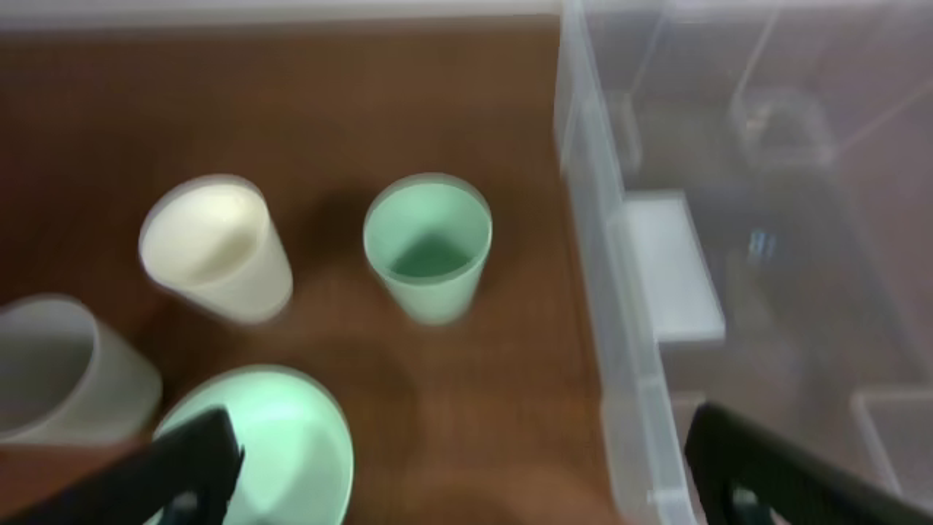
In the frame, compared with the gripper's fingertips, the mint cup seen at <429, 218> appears higher.
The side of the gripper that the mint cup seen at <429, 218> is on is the left.
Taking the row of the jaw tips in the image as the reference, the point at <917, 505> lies below it.
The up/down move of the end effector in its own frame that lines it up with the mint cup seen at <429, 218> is 45 millimeters down.
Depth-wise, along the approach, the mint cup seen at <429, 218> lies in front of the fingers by 241 millimeters.
